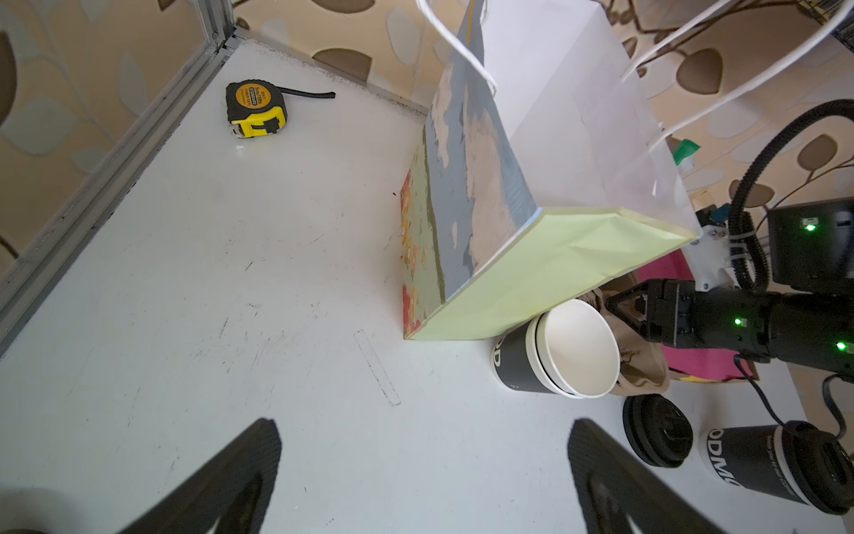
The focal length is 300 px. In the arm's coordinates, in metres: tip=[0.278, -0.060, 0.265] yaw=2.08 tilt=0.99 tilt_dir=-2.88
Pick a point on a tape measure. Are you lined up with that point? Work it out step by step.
Tape measure: at (256, 108)
Where the gripper would land if lowered straight down: (341, 433)
Error right in the image ≈ -0.153 m
Error up in the image ≈ 0.347 m
Image right, in the arm's axes = (cos(yaw), sin(yaw)) = (cos(2.08), sin(2.08)) = (-0.487, 0.873)
Image up, in the arm's axes = (-sin(yaw), cos(yaw)) = (-0.873, -0.487)
Move = error right × image right + error up × image up = -0.153 × (-0.487, 0.873) + 0.347 × (-0.873, -0.487) = (-0.228, -0.303) m
Goal = tip + move = (0.278, -0.060) + (-0.228, -0.303) = (0.050, -0.363) m
Distance to move = √((-0.228)² + (-0.303)²) = 0.379 m
Lined up (within 0.02 m)? 0.379 ≥ 0.02, so no
